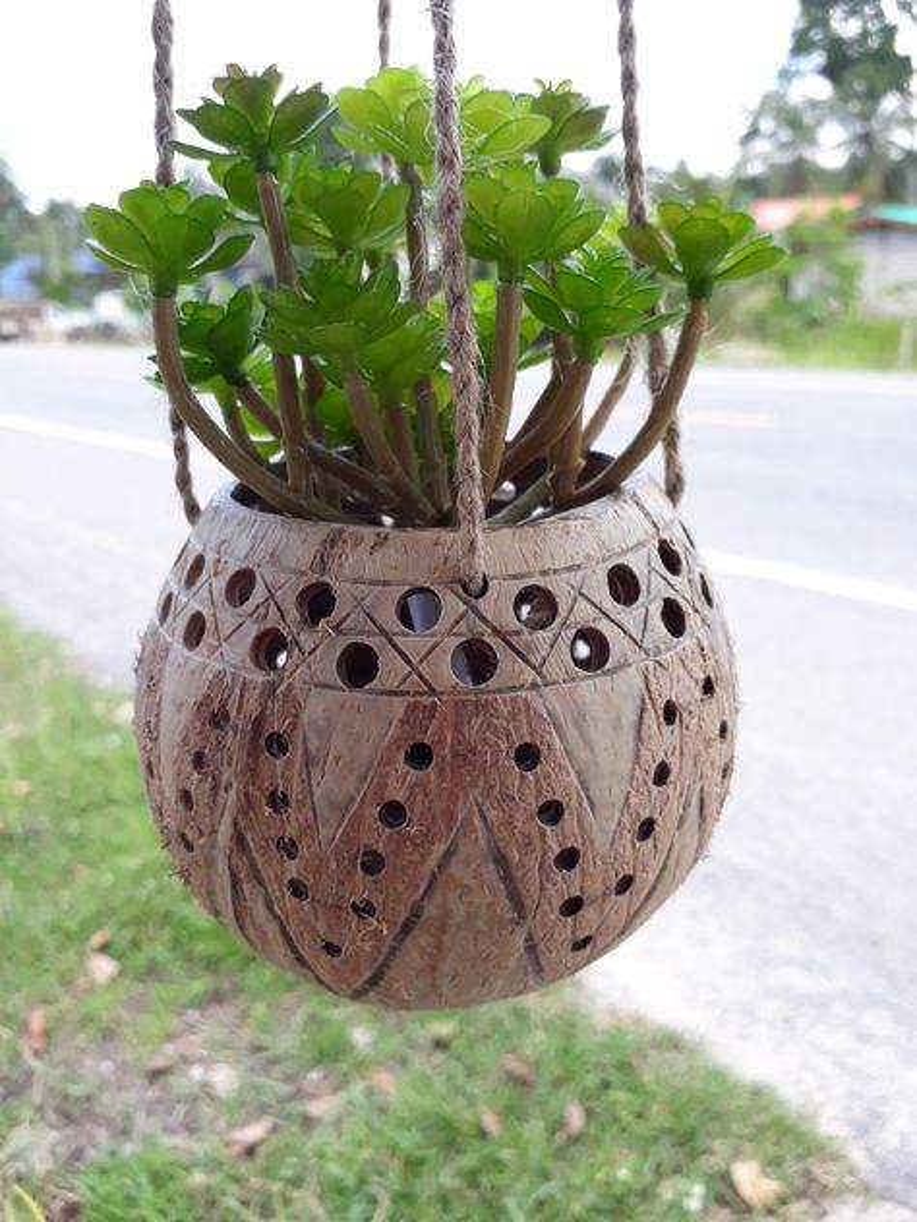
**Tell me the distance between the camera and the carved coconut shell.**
Around 0.367 metres.

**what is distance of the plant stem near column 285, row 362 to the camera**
Around 0.391 metres.

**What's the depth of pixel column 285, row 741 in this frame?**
Around 0.376 metres.

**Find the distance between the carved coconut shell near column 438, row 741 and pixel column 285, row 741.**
Around 0.033 metres.

